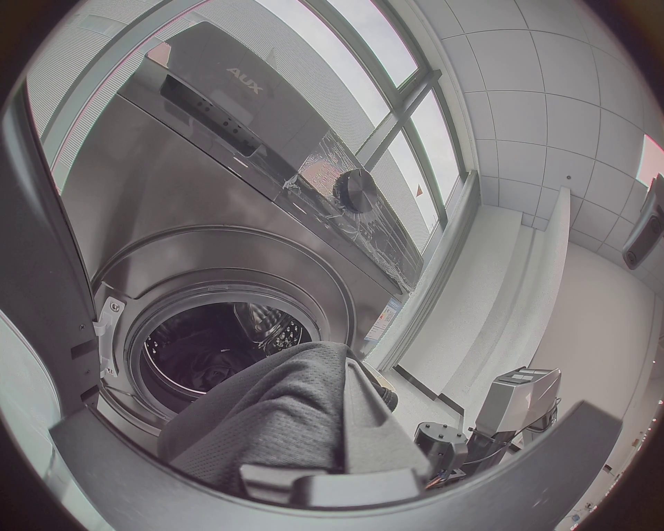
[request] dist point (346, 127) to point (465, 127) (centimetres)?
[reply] About 157.6 centimetres.
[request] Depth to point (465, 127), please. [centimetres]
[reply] About 135.7 centimetres.
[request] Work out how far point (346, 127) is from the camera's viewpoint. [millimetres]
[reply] About 935 millimetres.
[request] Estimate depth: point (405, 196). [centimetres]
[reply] About 141.9 centimetres.
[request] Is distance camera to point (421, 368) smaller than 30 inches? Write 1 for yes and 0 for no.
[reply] 0
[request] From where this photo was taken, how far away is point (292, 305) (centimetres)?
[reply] About 24.3 centimetres.
